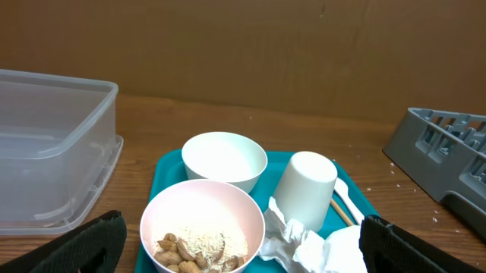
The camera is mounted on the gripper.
### Determine the axial distance between the fingertips and the white cup near 302,194. Measure in millimeters. Just the number.
151

### Out of the pale pink bowl near 196,196 and the white bowl near 223,156, which is closer to the end effector?
pale pink bowl

### Sideways, where's the white cup near 302,194 compared to the fingertips in millimeters? Just the number. Count right as positive.
67

